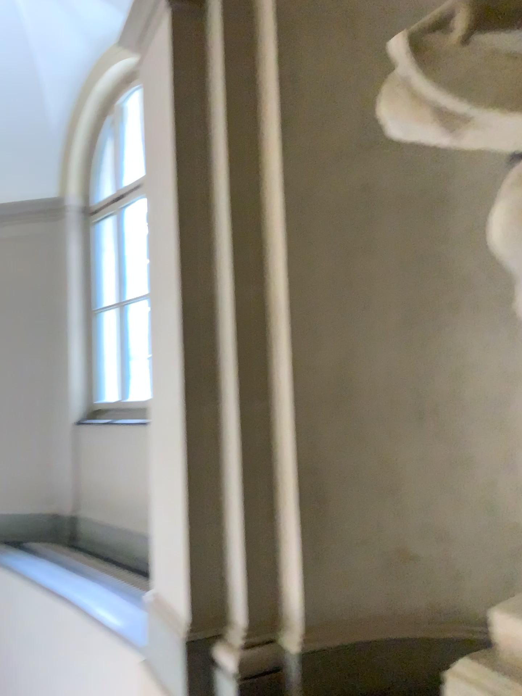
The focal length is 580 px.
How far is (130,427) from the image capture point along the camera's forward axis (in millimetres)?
4703

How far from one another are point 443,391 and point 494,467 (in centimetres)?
36

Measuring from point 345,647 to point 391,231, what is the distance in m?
1.71

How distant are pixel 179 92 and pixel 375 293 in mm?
1285

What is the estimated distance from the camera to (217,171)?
100 inches

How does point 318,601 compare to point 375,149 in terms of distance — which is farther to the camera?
point 375,149

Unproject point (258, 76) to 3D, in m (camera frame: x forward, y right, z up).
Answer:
(2.58, -0.02, 1.20)

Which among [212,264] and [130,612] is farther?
[130,612]

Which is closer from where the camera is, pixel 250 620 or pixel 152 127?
pixel 250 620

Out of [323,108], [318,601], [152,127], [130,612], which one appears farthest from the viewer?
[130,612]

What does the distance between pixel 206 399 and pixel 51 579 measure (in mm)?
2518

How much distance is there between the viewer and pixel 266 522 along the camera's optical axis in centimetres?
244

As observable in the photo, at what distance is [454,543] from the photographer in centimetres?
236

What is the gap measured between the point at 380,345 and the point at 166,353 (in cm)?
94

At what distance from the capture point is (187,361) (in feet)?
8.36

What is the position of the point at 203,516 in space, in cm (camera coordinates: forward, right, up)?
(252, -25, -74)

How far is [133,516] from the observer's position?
4598 mm

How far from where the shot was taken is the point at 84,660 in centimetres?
360

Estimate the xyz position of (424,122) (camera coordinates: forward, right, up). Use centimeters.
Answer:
(139, 39, 54)

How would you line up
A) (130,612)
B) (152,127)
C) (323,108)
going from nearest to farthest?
(323,108), (152,127), (130,612)

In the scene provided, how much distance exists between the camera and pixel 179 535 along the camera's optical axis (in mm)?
2482

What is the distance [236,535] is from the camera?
244 centimetres

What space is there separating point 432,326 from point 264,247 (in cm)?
80
